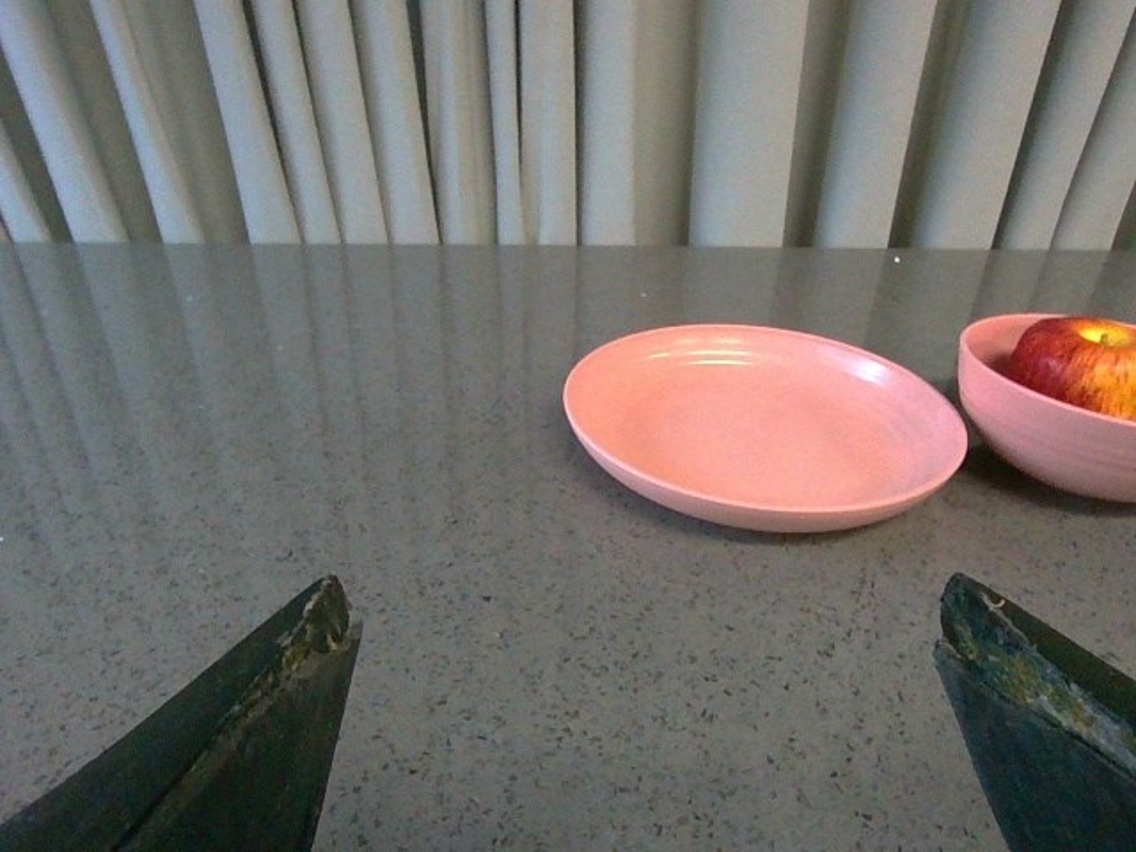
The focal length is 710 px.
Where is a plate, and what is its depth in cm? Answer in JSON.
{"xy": [762, 426], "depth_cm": 37.7}
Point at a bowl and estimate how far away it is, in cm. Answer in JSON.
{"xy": [1046, 437], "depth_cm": 29.8}
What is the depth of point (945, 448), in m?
0.325
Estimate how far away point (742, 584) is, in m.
0.276
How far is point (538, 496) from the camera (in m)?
0.327
